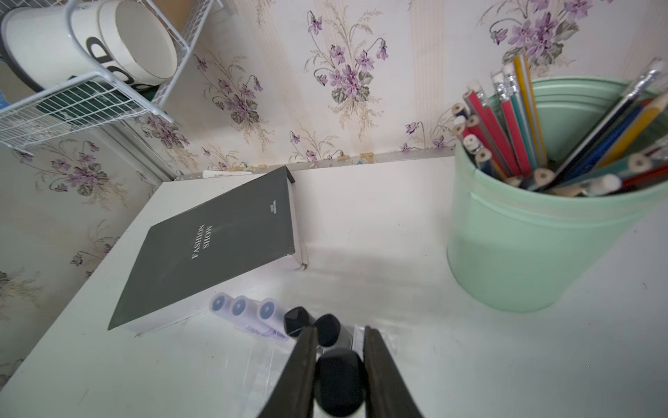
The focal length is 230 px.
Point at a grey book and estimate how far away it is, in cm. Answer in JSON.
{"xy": [226, 244], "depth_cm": 33.1}
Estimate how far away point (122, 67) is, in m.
0.21
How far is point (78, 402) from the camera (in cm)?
30.5
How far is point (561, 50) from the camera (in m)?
0.28
